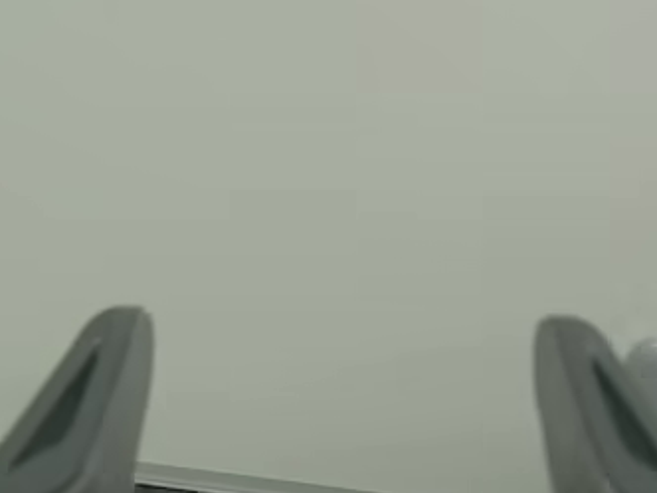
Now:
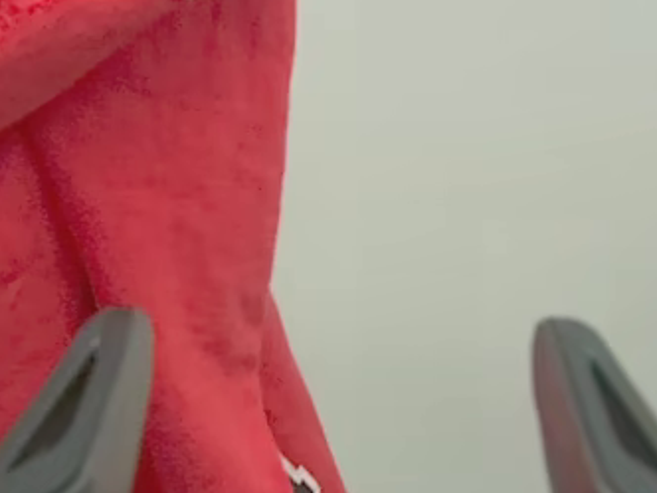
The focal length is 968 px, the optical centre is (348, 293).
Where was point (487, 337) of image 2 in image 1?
[212, 218]
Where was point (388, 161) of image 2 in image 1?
out of view
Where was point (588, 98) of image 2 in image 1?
out of view
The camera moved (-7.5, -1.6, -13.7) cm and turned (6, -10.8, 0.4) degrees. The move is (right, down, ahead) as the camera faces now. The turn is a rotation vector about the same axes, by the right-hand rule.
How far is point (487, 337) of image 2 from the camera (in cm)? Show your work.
Match in image 1: (212, 218)
Lens distortion: small
Corrected for the turn = (212, 218) rotated by (-6, 10.8, -0.4) degrees = (396, 320)
Parallax in x = 396 - 487 = -91 px
Pixels from centre = 396 - 348 = 48 px
Depth = (focal length * move right - pixels from centre * move ahead) / parallax = (968 * (-7.5) - 48 * (-13.7)) / (-91) = (-7260 - (-657.6)) / (-91) = -6602.4 / (-91) = 72.6 cm
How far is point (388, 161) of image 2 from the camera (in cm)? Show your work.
Match in image 1: out of view, so can't triangulate
Estimated depth ~ 67.4 cm
